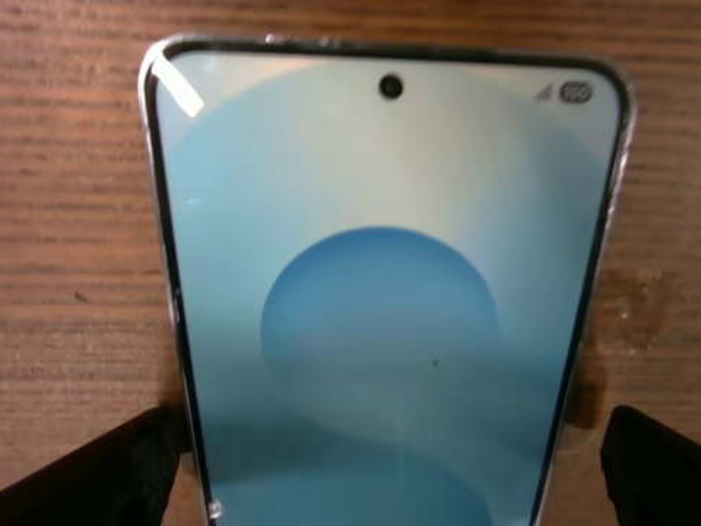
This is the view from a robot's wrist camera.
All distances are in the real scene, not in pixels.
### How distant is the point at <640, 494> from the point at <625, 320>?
3.2 centimeters

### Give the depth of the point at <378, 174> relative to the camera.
7.3 centimeters

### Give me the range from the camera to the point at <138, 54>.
7.7 centimeters

